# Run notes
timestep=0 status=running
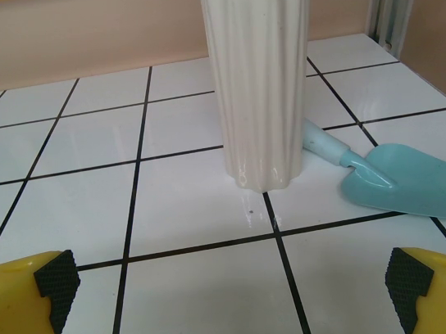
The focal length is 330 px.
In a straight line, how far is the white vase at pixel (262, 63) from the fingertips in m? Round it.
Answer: 0.11
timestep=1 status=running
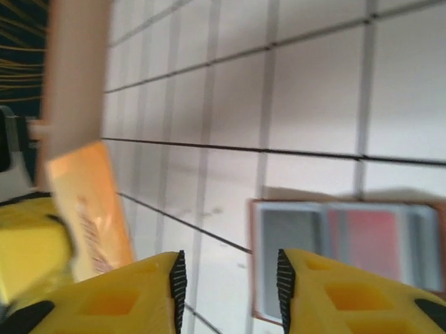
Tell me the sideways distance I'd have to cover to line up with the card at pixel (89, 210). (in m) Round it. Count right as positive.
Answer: -0.06
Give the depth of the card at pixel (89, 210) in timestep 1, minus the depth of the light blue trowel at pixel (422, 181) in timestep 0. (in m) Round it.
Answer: -0.09
